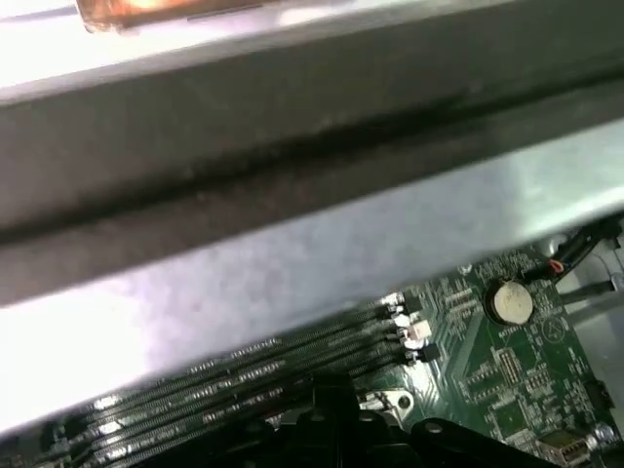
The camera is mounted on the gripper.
Depth of the surface at 512,397 from the viewer, in cm?
About 17.8cm
the surface at 167,434 further than 9cm from cam
Yes
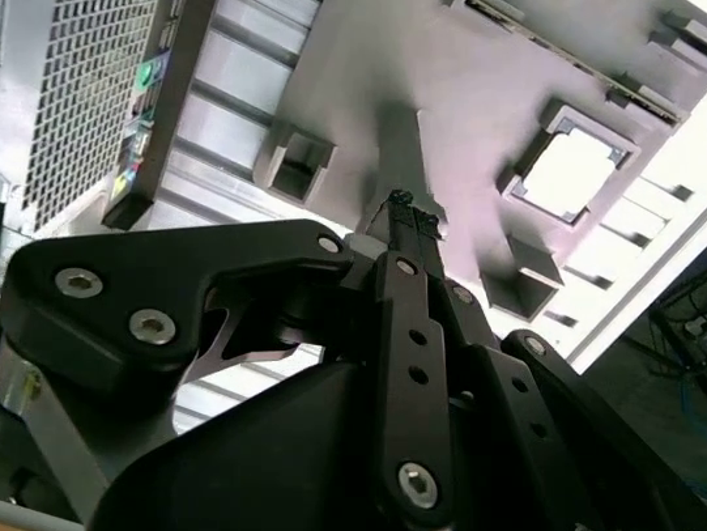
Depth of the surface at 583,513 from the viewer, in cm?
About 7.0cm
the surface at 42,208 further than 40cm from cam
No
